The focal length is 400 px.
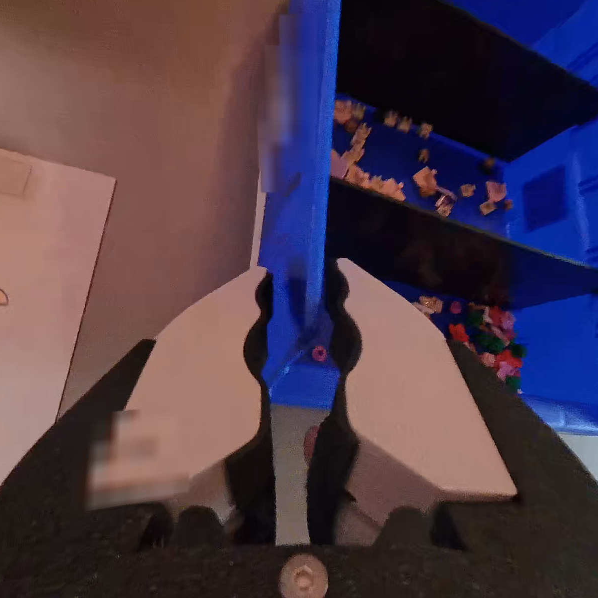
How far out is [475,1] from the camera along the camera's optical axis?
10.90 inches

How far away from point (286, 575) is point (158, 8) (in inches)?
11.55

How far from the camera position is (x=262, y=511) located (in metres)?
0.188

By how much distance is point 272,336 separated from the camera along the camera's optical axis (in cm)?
14.6

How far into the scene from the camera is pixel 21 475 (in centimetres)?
6.6

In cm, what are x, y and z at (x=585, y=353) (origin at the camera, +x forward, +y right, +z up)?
(23.0, 16.6, -3.2)

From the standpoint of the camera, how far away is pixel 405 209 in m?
0.166

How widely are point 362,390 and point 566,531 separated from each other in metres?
0.038

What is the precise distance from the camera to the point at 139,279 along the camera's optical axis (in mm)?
199

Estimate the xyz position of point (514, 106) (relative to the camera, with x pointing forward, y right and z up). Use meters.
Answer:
(0.255, 0.137, 0.122)

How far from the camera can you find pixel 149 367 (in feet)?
0.285

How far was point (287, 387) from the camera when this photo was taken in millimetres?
152

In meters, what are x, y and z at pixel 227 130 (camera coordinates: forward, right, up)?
(0.237, -0.041, 0.098)

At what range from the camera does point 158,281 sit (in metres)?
0.201
